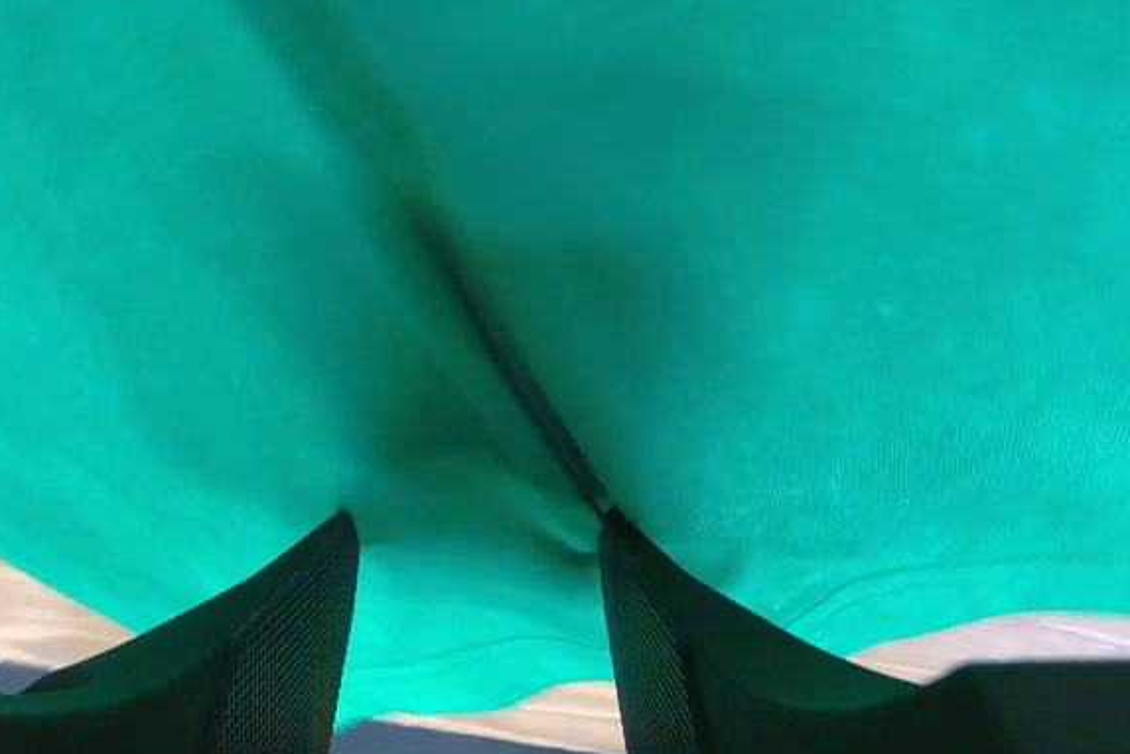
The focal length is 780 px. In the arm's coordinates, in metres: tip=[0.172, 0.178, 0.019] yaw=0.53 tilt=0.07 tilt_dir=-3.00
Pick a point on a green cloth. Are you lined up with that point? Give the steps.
Green cloth: pixel (785, 214)
Going straight down, the gripper lands at: (477, 514)
Error right in the picture ≈ 0.043 m
Error up in the picture ≈ 0.067 m
Picture right, in the arm's axes = (cos(yaw), sin(yaw)) = (cos(0.53), sin(0.53)) = (0.863, 0.506)
Picture up, in the arm's axes = (-sin(yaw), cos(yaw)) = (-0.506, 0.863)
Move = error right · picture right + error up · picture up = 0.043 · (0.863, 0.506) + 0.067 · (-0.506, 0.863) = (0.003, 0.080) m
New position = tip + move = (0.172, 0.178) + (0.003, 0.080) = (0.175, 0.258) m
Distance to move = √(0.003² + 0.080²) = 0.080 m
Lined up (within 0.02 m)? 0.080 ≥ 0.02, so no
